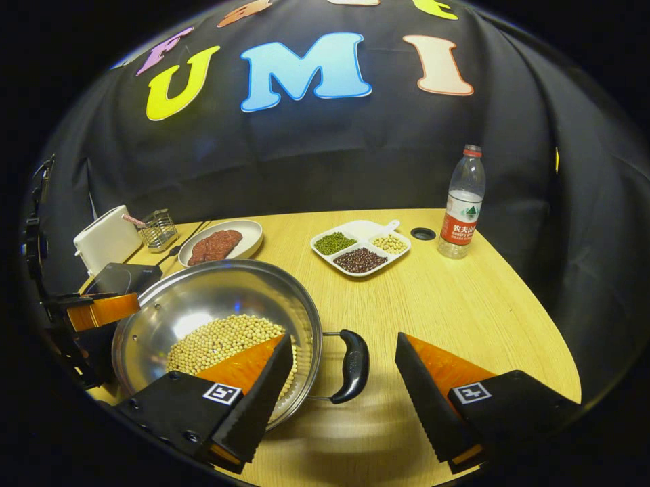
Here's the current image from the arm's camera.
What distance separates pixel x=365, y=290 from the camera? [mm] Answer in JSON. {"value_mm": 318}
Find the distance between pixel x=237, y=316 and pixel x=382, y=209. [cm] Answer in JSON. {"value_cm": 49.9}
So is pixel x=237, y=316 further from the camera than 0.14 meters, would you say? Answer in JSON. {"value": true}
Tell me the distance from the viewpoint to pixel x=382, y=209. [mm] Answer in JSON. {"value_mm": 607}
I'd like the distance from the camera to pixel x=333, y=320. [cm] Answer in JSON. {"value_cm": 27.3}
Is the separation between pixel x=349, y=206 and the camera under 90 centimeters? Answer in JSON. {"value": true}
